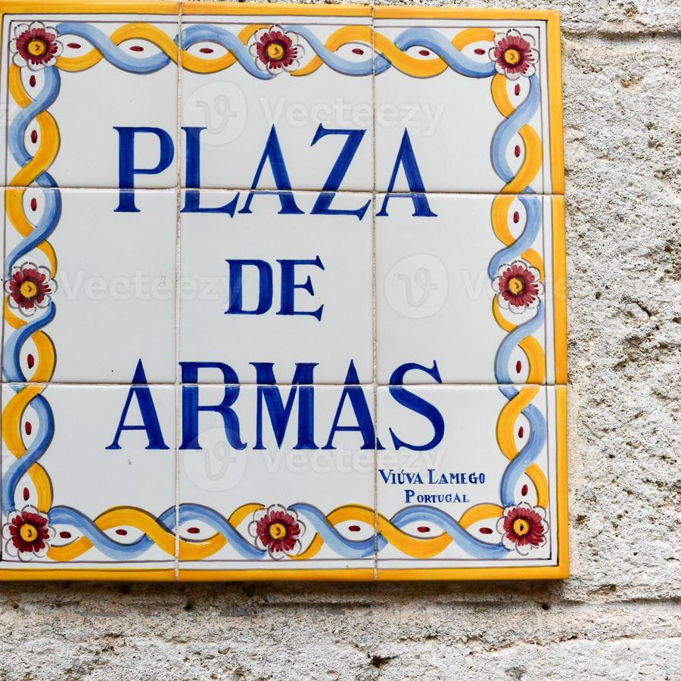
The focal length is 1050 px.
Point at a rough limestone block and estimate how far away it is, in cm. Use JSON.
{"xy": [630, 318], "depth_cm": 79.4}
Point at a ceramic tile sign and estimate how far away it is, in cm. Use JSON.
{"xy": [272, 294], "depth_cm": 78.2}
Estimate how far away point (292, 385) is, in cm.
77.8
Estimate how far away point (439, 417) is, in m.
0.782
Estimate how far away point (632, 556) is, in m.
0.782
